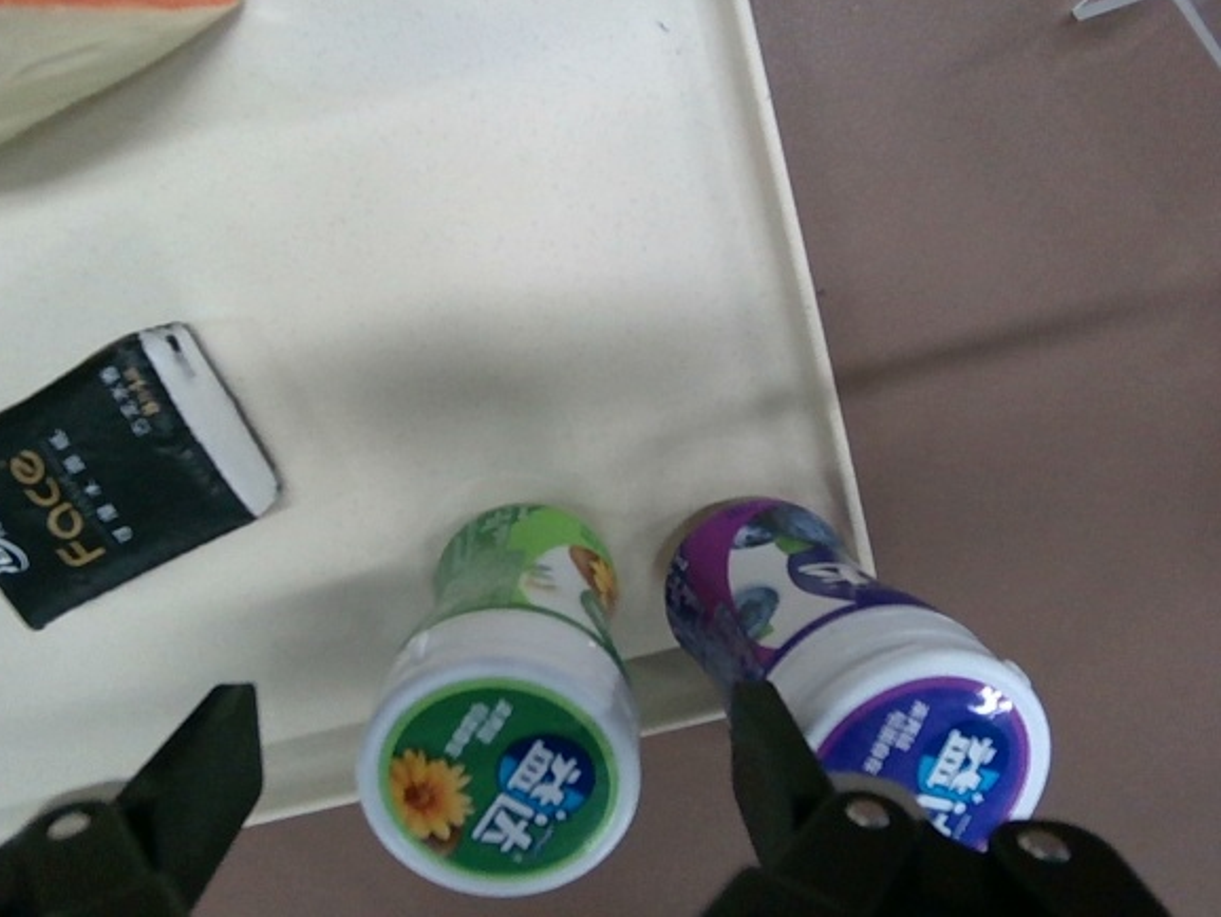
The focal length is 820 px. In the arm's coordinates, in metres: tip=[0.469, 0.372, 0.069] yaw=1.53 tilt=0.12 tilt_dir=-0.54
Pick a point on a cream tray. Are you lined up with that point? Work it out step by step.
Cream tray: pixel (505, 220)
Spot straight below the gripper: (503, 690)
Gap right in the picture: about -0.006 m
Gap up in the picture: about 0.087 m
Picture right, in the arm's axes = (cos(yaw), sin(yaw)) = (cos(1.53), sin(1.53)) = (0.041, 0.999)
Picture up, in the arm's axes = (-sin(yaw), cos(yaw)) = (-0.999, 0.041)
Move = gap right * picture right + gap up * picture up = -0.006 * (0.041, 0.999) + 0.087 * (-0.999, 0.041) = (-0.087, -0.002) m
Target = tip + move = (0.469, 0.372) + (-0.087, -0.002) = (0.382, 0.370) m
Length of the move = sqrt((-0.087)^2 + (-0.002)^2) = 0.087 m
Lined up (within 0.02 m)? 0.087 >= 0.02, so no
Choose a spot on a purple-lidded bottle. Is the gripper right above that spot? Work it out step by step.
Purple-lidded bottle: pixel (862, 687)
Spot straight below the gripper: (503, 690)
Gap right in the picture: about 0.062 m
Gap up in the picture: about 0.013 m
Picture right, in the arm's axes = (cos(yaw), sin(yaw)) = (cos(1.53), sin(1.53)) = (0.041, 0.999)
Picture up, in the arm's axes = (-sin(yaw), cos(yaw)) = (-0.999, 0.041)
Move = gap right * picture right + gap up * picture up = 0.062 * (0.041, 0.999) + 0.013 * (-0.999, 0.041) = (-0.010, 0.062) m
Target = tip + move = (0.469, 0.372) + (-0.010, 0.062) = (0.459, 0.434) m
Length of the move = sqrt((-0.010)^2 + 0.062^2) = 0.063 m
Lined up (within 0.02 m)? 0.063 >= 0.02, so no
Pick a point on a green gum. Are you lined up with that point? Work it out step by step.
Green gum: pixel (505, 751)
Spot straight below the gripper: (503, 690)
Gap right in the picture: about 0.001 m
Gap up in the picture: about -0.008 m
Picture right, in the arm's axes = (cos(yaw), sin(yaw)) = (cos(1.53), sin(1.53)) = (0.041, 0.999)
Picture up, in the arm's axes = (-sin(yaw), cos(yaw)) = (-0.999, 0.041)
Move = gap right * picture right + gap up * picture up = 0.001 * (0.041, 0.999) + (-0.008) * (-0.999, 0.041) = (0.008, 0.001) m
Target = tip + move = (0.469, 0.372) + (0.008, 0.001) = (0.477, 0.373) m
Length of the move = sqrt(0.008^2 + 0.001^2) = 0.008 m
Lined up (within 0.02 m)? 0.008 < 0.02, so yes
